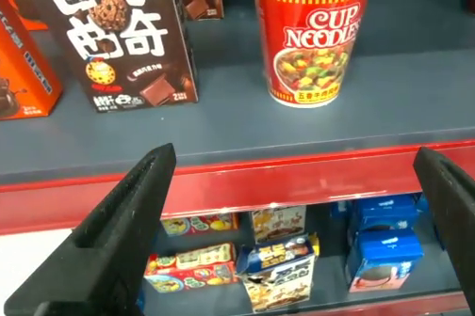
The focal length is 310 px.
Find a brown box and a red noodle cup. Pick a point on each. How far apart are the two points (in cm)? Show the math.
Brown box: pixel (118, 36), depth ≈ 22.1 cm
Red noodle cup: pixel (309, 27), depth ≈ 20.5 cm
Offset in the image plane ≈ 13.5 cm
Depth offset = 22.1 - 20.5 = 1.6 cm
Straight-line distance = sqrt(offset in the image plane^2 + depth offset^2) = sqrt(13.5^2 + 1.6^2) = 13.6 cm
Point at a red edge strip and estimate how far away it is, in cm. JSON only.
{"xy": [332, 177], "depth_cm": 22.7}
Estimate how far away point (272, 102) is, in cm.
26.5
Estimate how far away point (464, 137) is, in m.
0.233
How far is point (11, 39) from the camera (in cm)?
23.1
